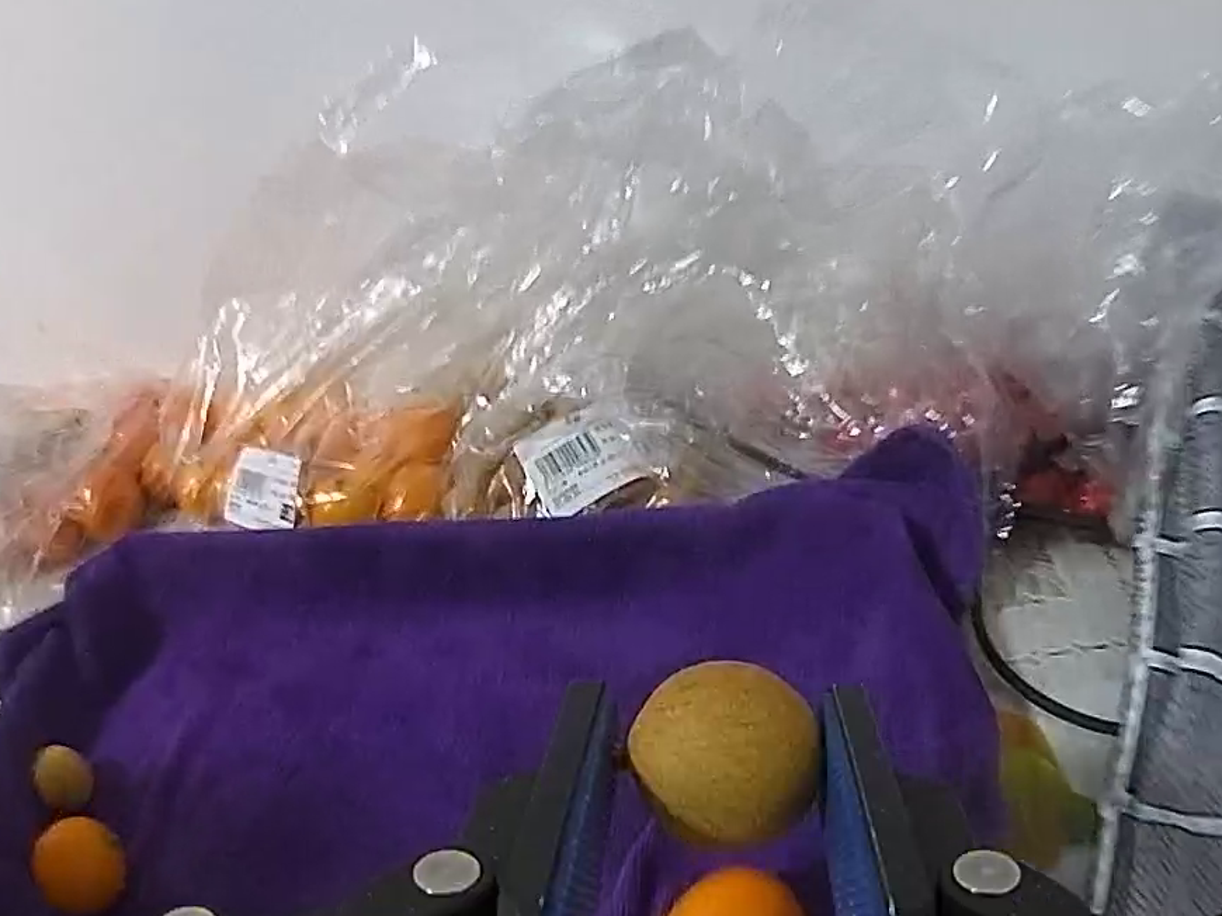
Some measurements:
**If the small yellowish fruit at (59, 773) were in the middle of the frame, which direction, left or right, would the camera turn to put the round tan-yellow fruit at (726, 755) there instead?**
right

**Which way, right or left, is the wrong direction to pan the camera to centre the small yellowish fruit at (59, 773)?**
right

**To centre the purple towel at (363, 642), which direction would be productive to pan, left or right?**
left

